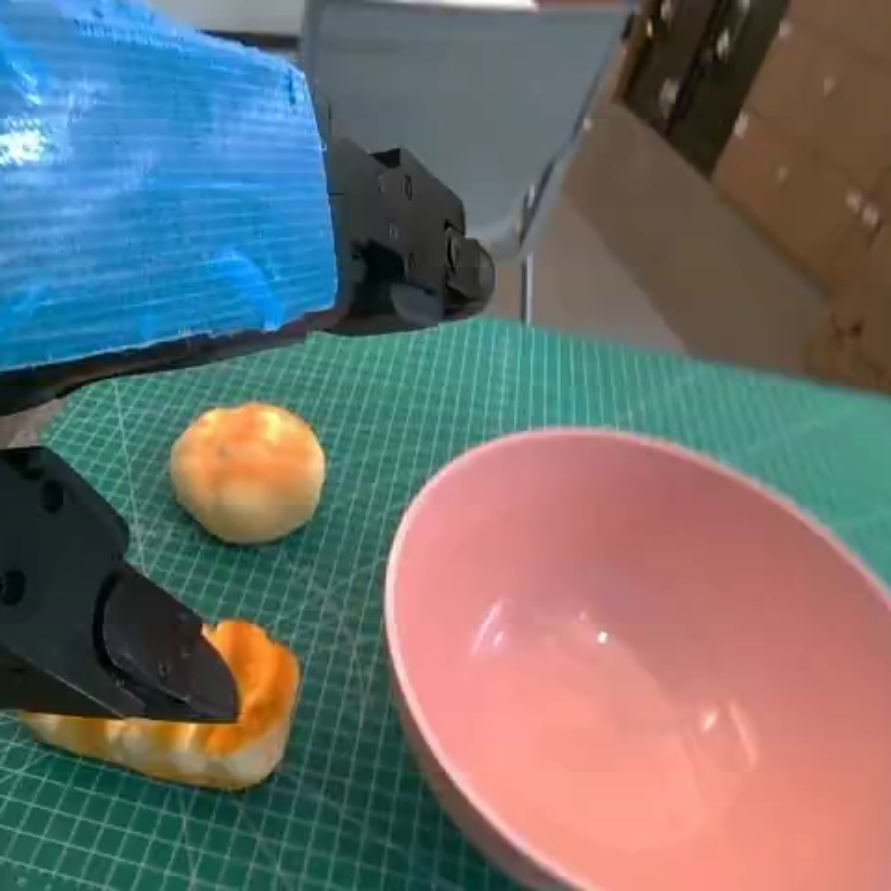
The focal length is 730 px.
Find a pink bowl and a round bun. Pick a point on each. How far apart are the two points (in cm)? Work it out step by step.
Pink bowl: pixel (659, 687), depth ≈ 32.7 cm
Round bun: pixel (247, 463), depth ≈ 35.0 cm
Gap across the image ≈ 21.4 cm
Depth gap = 35.0 − 32.7 = 2.3 cm
Total distance = √(gap across the image² + depth gap²) = √(21.4² + 2.3²) = 21.5 cm
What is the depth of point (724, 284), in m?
2.159
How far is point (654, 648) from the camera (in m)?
0.338
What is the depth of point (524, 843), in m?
0.192
